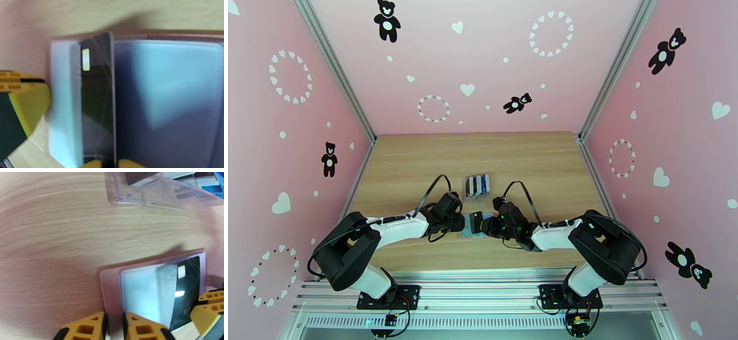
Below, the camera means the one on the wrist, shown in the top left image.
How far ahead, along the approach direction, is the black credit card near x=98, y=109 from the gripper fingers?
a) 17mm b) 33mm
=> a
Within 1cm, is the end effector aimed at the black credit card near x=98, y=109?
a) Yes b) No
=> b
